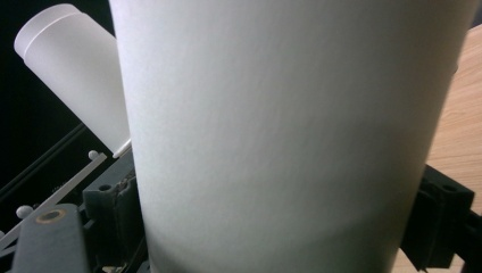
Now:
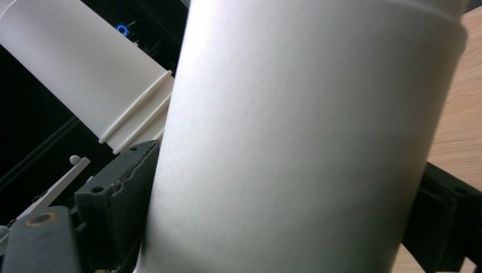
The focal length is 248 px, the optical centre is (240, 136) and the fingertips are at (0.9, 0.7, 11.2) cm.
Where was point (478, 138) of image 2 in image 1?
[471, 154]
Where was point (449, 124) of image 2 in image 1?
[444, 140]
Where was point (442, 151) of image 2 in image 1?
[438, 167]
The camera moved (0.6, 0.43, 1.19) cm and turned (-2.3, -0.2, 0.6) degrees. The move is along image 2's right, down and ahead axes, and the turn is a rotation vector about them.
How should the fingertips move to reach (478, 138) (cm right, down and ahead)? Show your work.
Same point in image 1: (471, 154)
Lens distortion: small
Without the rotation = (471, 154) rotated by (2.3, 0.2, -0.6) degrees = (472, 142)
Disparity in x = 472 − 478 = -6 px, too small to triangulate
Depth ≈ 22.5 cm
Right of the camera ≈ 21.8 cm
Down from the camera ≈ 0.2 cm
From the fingertips = (right, down, depth) − fingertips = (21.8, 0.2, 22.5) − (0.9, 0.7, 11.2) = (20.9, -0.5, 11.3) cm
Would closing now pinch that exact spot? no
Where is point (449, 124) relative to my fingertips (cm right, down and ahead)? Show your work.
Same point in image 1: (444, 140)
Lens distortion: small
Without the rotation = (444, 140) rotated by (2.3, 0.2, -0.6) degrees = (446, 128)
Disparity in y = 128 − 124 = 4 px, too small to triangulate
Depth ≈ 25.5 cm
Right of the camera ≈ 21.8 cm
Down from the camera ≈ -1.2 cm
From the fingertips = (right, down, depth) − fingertips = (21.8, -1.2, 25.5) − (0.9, 0.7, 11.2) = (20.9, -1.9, 14.3) cm
Would closing now pinch that exact spot? no
